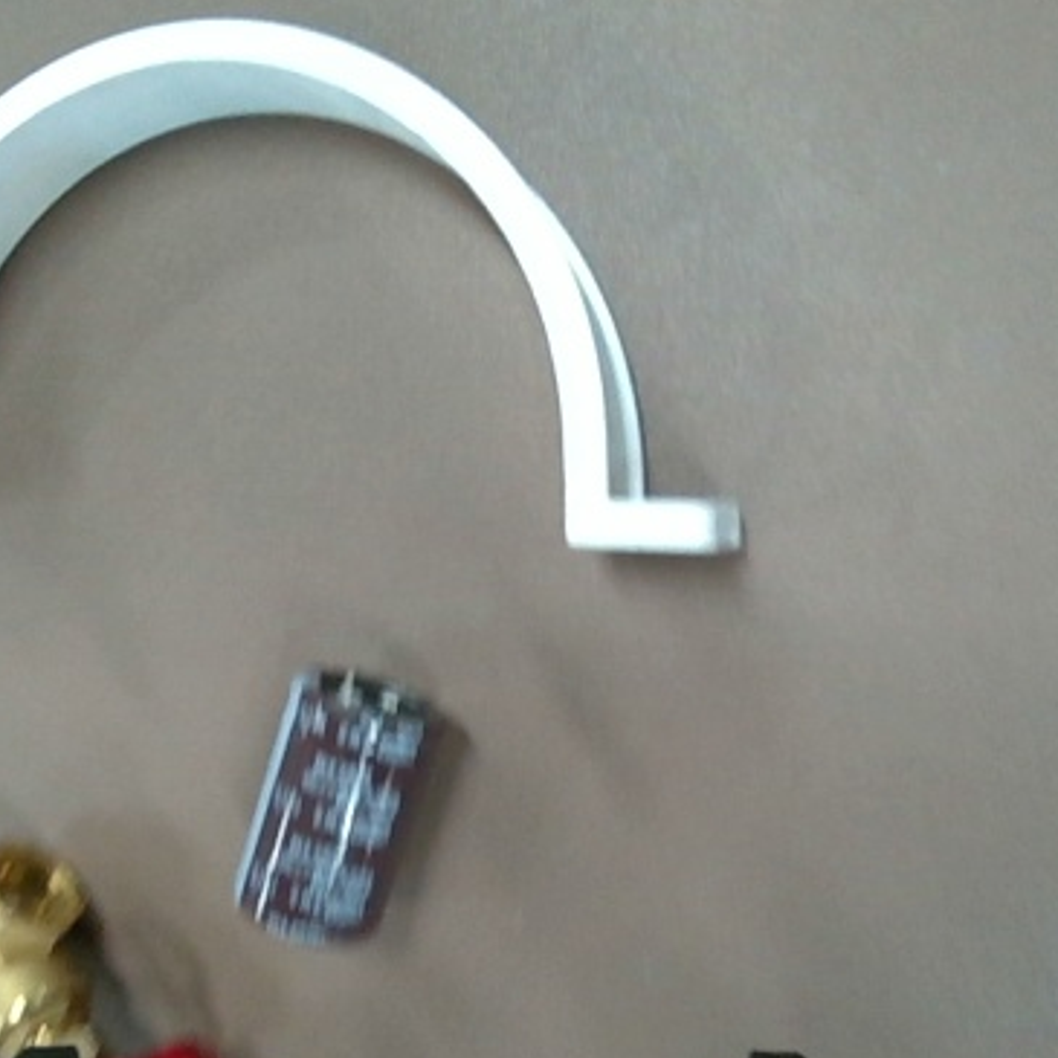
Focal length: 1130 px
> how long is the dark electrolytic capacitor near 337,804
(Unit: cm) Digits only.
5.1
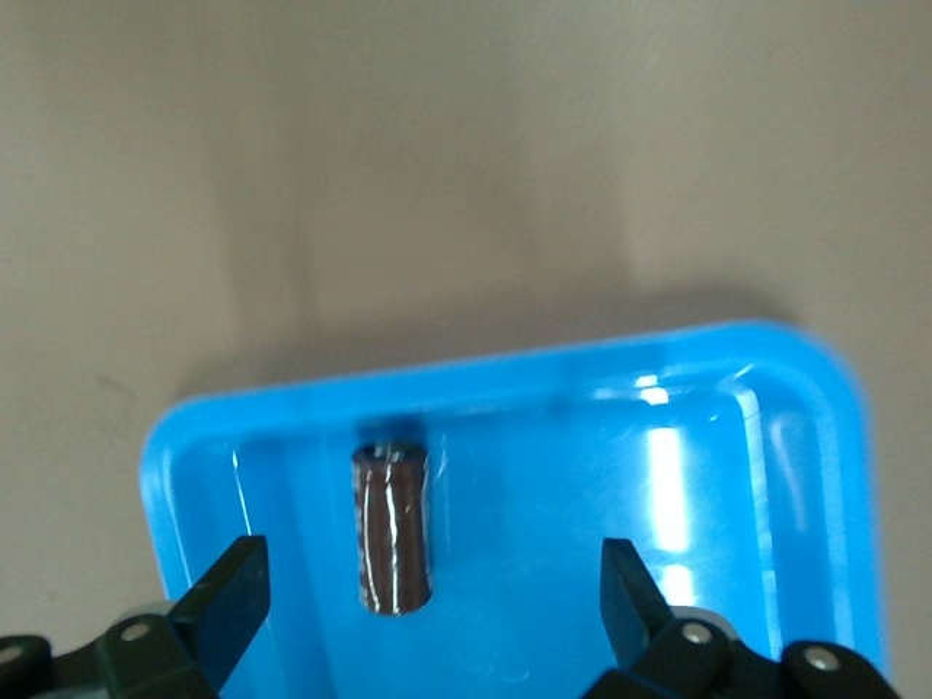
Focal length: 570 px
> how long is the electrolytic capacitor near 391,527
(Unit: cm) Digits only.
6.4
